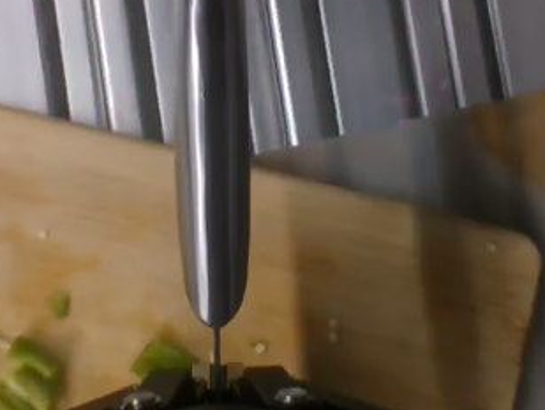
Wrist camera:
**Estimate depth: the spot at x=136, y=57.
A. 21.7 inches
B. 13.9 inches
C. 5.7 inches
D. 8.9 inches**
B. 13.9 inches

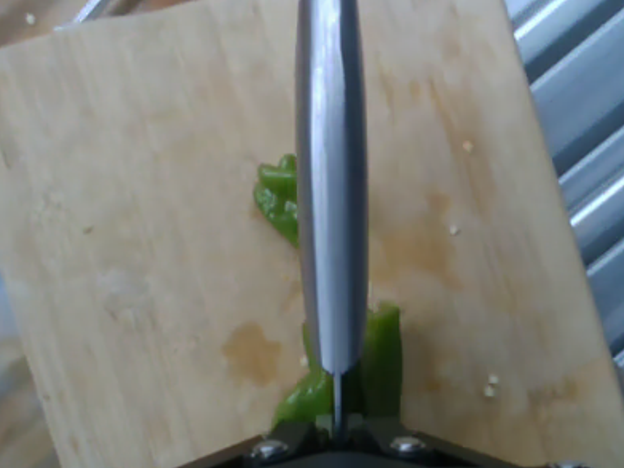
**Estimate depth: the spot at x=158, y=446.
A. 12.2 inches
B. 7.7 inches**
A. 12.2 inches

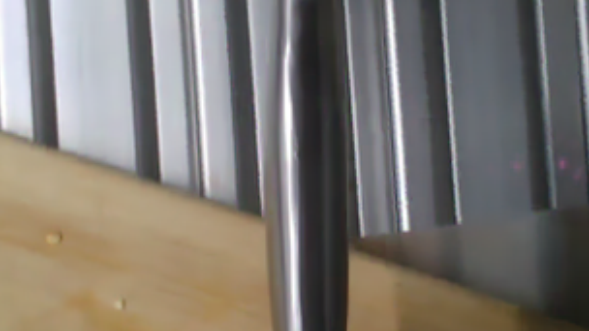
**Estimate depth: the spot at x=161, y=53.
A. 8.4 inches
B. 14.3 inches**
B. 14.3 inches

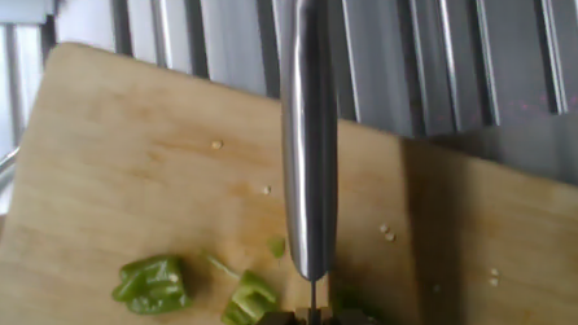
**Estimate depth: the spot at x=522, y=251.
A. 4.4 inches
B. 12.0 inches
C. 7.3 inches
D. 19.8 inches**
B. 12.0 inches

